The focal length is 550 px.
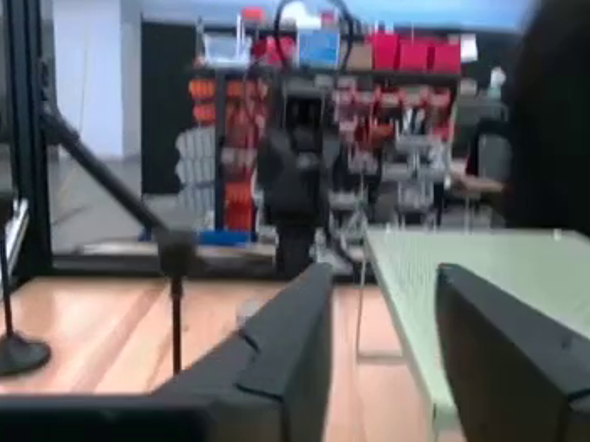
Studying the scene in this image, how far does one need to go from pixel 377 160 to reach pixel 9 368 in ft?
6.576

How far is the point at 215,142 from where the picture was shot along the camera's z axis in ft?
9.080

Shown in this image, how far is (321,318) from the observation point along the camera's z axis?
83mm

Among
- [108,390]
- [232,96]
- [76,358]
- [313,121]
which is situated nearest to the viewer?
[108,390]

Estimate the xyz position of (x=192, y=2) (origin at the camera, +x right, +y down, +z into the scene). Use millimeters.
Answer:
(-771, -1654, 4068)

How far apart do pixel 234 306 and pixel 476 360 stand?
0.627 metres

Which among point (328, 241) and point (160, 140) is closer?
point (328, 241)

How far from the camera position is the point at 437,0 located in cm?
374.8

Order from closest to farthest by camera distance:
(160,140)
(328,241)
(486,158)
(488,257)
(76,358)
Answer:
(488,257), (76,358), (328,241), (486,158), (160,140)

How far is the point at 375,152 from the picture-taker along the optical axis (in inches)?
93.72

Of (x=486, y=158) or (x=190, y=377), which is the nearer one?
(x=190, y=377)

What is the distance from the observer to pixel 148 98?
3.768 m

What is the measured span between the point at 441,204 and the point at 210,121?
4.105 ft

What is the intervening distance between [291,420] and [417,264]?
372 millimetres

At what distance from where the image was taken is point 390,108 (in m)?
2.347

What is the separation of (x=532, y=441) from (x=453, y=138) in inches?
95.68

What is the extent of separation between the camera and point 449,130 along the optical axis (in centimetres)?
235.9

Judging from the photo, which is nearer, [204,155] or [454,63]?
[454,63]

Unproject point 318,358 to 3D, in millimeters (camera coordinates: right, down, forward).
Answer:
(4, 20, 82)

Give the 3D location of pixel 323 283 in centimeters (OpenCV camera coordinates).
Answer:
(0.5, 1.1, 9.5)

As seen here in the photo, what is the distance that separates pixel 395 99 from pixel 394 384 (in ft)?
6.476

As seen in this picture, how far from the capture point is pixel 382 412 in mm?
470

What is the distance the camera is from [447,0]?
3741mm
